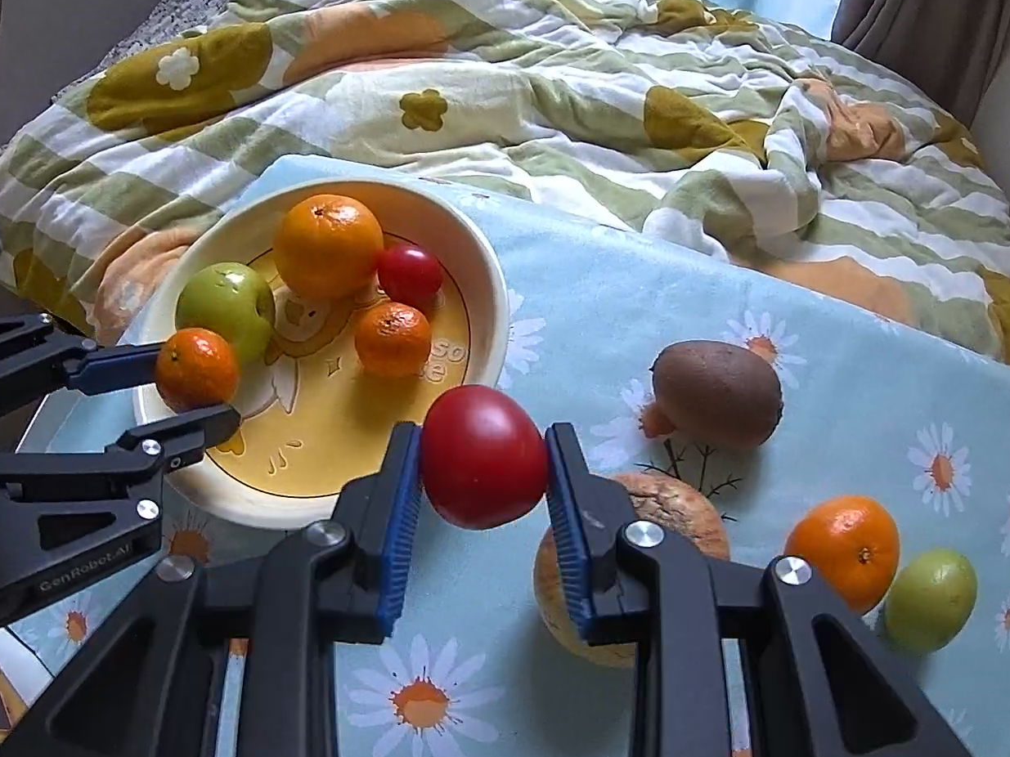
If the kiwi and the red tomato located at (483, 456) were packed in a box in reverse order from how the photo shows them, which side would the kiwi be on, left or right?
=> Left
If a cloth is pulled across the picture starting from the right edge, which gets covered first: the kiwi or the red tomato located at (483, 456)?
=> The kiwi
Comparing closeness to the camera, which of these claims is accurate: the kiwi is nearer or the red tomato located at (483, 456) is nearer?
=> The red tomato is nearer
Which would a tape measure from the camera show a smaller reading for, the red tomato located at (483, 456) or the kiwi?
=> The red tomato
